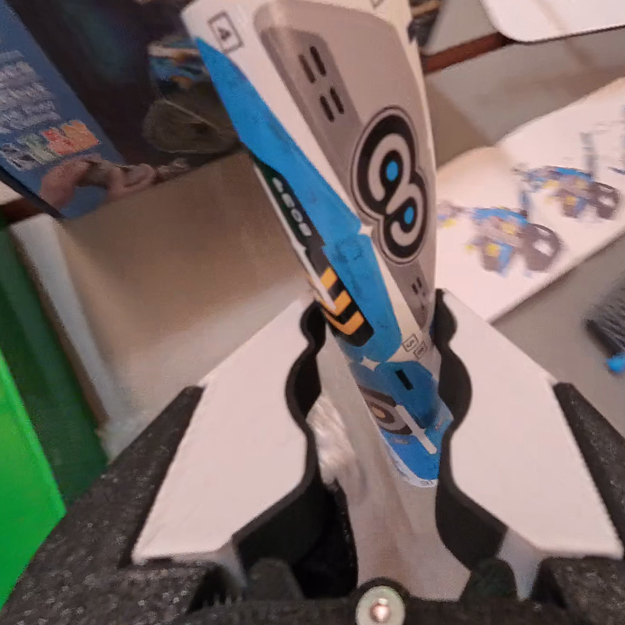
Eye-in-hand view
**Question:** Which is closer to where the photo was taken from, point x=414, y=488 or point x=30, y=585? Tell me briefly.
**Answer:** The nearer to the camera, of point x=414, y=488 and point x=30, y=585, is point x=30, y=585.

**Question:** Which is further into the scene, point x=5, y=274 or point x=594, y=538? Tell me briefly.
**Answer:** Between point x=5, y=274 and point x=594, y=538, the object deeper in the scene is point x=5, y=274.

**Question:** Could you tell me how far apart point x=414, y=488 and point x=394, y=271 really are, in cm? Tell me briefly.
**Answer:** The estimated distance from point x=394, y=271 to point x=414, y=488 is 24.2cm.

**Question:** closest to cam between point x=394, y=271 and point x=229, y=2? Tell me briefly.
**Answer:** Of point x=394, y=271 and point x=229, y=2, the lower depth value goes to point x=229, y=2.

